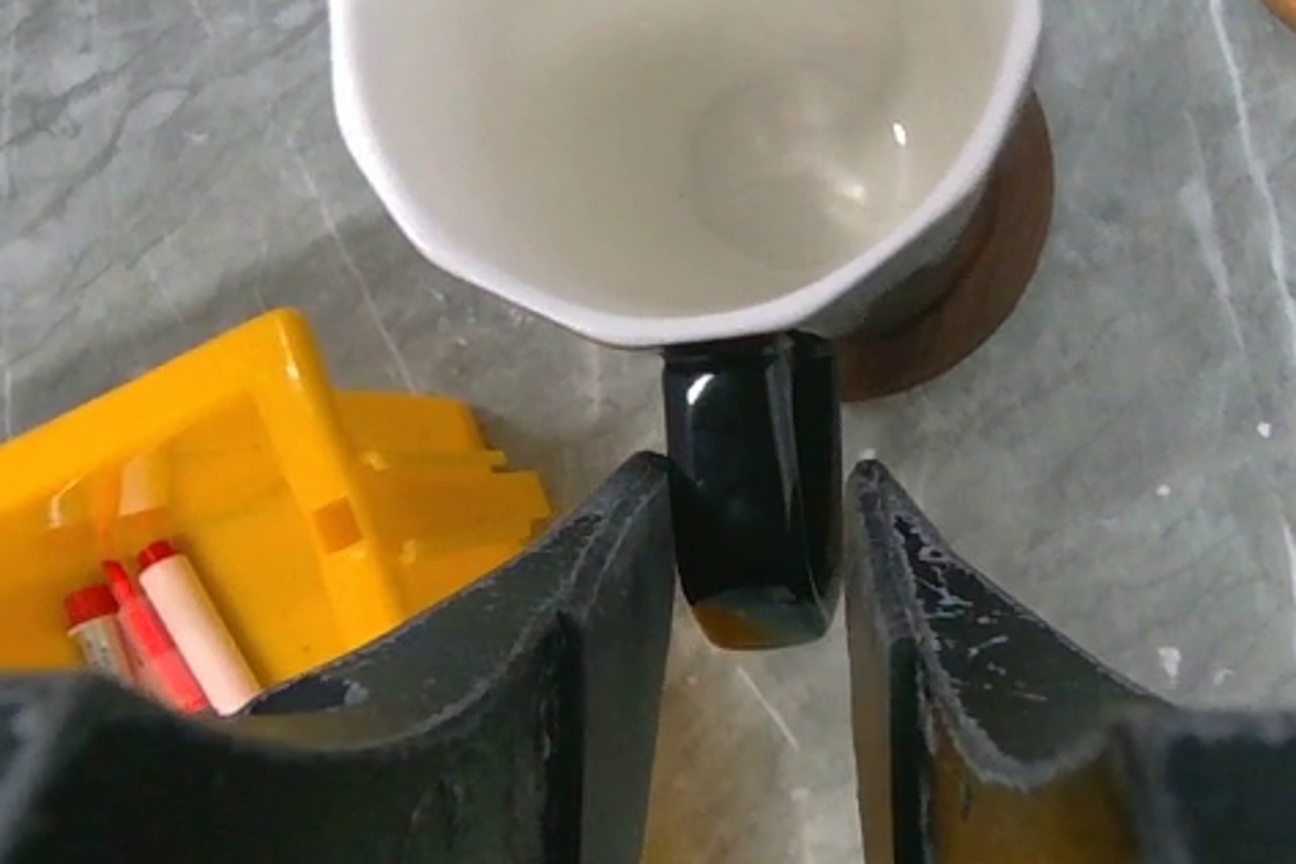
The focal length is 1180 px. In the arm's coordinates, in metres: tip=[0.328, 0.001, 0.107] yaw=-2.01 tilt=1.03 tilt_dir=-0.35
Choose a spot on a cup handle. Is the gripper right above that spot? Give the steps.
Cup handle: at (747, 389)
Where the gripper would land: (758, 474)
Offset right in the image ~ 0.001 m
Offset up in the image ~ 0.009 m
Image right, in the arm's axes = (cos(yaw), sin(yaw)) = (cos(-2.01), sin(-2.01)) = (-0.425, -0.905)
Image up, in the arm's axes = (-sin(yaw), cos(yaw)) = (0.905, -0.425)
Move = offset right * image right + offset up * image up = 0.001 * (-0.425, -0.905) + 0.009 * (0.905, -0.425) = (0.008, -0.005) m
Goal = tip + move = (0.328, 0.001) + (0.008, -0.005) = (0.336, -0.004) m
Distance to move = sqrt(0.008**2 + (-0.005)**2) = 0.009 m
Lined up (within 0.02 m)? 0.009 < 0.02, so yes
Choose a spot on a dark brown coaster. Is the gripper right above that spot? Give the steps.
Dark brown coaster: at (909, 354)
Where the gripper would land: (758, 474)
Offset right in the image ~ 0.013 m
Offset up in the image ~ 0.026 m
Image right, in the arm's axes = (cos(yaw), sin(yaw)) = (cos(-2.01), sin(-2.01)) = (-0.425, -0.905)
Image up, in the arm's axes = (-sin(yaw), cos(yaw)) = (0.905, -0.425)
Move = offset right * image right + offset up * image up = 0.013 * (-0.425, -0.905) + 0.026 * (0.905, -0.425) = (0.018, -0.023) m
Goal = tip + move = (0.328, 0.001) + (0.018, -0.023) = (0.346, -0.022) m
Distance to move = sqrt(0.018**2 + (-0.023)**2) = 0.029 m
Lined up (within 0.02 m)? 0.029 >= 0.02, so no
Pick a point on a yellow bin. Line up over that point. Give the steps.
Yellow bin: at (337, 498)
Where the gripper would land: (758, 474)
Offset right in the image ~ -0.065 m
Offset up in the image ~ -0.004 m
Image right, in the arm's axes = (cos(yaw), sin(yaw)) = (cos(-2.01), sin(-2.01)) = (-0.425, -0.905)
Image up, in the arm's axes = (-sin(yaw), cos(yaw)) = (0.905, -0.425)
Move = offset right * image right + offset up * image up = -0.065 * (-0.425, -0.905) + (-0.004) * (0.905, -0.425) = (0.024, 0.061) m
Goal = tip + move = (0.328, 0.001) + (0.024, 0.061) = (0.352, 0.062) m
Distance to move = sqrt(0.024**2 + 0.061**2) = 0.066 m
Lined up before moving (within 0.02 m)? 0.066 >= 0.02, so no
